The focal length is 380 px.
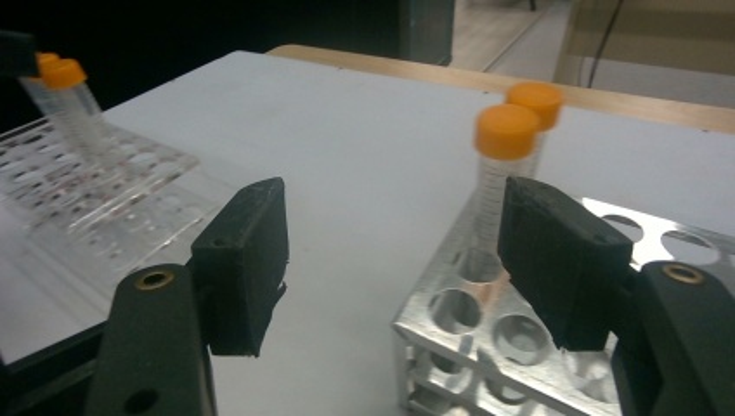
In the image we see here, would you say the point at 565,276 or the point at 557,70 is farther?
the point at 557,70

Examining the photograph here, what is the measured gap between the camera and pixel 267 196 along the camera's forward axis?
90 millimetres

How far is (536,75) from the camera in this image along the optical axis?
2.08m

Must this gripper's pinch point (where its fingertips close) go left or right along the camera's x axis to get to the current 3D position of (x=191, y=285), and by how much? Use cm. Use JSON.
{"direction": "left", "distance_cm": 4.0}

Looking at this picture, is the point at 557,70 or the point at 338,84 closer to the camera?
the point at 338,84

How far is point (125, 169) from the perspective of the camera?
0.755 feet

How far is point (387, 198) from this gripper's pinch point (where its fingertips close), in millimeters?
188

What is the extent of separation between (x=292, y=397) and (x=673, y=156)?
0.35 meters

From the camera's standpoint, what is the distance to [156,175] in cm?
22.0

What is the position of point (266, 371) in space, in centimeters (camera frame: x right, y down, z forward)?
(-5.4, 8.7, 20.0)

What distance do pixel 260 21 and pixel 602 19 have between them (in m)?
1.11

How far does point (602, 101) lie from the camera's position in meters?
0.43

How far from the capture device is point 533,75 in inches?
81.91

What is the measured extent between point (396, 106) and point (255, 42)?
887mm

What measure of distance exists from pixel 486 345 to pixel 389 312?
101mm

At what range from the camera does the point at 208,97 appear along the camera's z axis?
468 millimetres

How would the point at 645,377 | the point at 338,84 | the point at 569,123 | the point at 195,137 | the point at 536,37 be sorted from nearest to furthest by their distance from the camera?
1. the point at 645,377
2. the point at 569,123
3. the point at 195,137
4. the point at 338,84
5. the point at 536,37

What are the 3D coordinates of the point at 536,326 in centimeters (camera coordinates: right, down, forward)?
(5.7, 4.0, 12.7)

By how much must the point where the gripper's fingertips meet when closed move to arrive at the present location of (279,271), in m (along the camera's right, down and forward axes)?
(-0.030, 0.009, -0.020)

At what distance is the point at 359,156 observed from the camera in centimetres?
34.6

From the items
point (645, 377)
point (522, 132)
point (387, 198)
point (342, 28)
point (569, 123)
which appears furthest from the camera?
point (342, 28)

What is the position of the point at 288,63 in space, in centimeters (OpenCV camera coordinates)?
(-11.2, -20.6, 53.6)

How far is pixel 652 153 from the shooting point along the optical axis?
0.32m

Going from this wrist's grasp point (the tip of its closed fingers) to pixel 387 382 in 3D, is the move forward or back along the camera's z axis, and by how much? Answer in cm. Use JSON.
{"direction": "forward", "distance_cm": 7.8}

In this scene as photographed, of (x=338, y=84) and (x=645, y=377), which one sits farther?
(x=338, y=84)

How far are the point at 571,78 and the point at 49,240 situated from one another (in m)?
1.62

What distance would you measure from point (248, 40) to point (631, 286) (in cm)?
120.8
